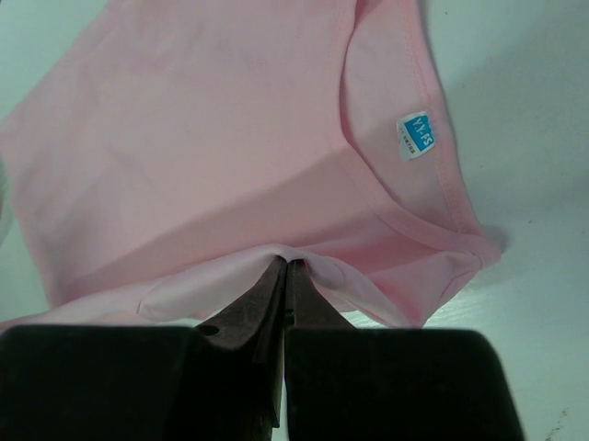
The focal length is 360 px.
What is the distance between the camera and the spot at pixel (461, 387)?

roughly 3.0cm

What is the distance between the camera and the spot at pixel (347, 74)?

roughly 24.1cm

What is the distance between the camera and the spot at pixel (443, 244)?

roughly 22.7cm

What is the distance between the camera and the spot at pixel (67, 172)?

roughly 43.3cm

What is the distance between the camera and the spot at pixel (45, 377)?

roughly 3.1cm

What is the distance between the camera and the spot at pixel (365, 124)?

roughly 24.0cm

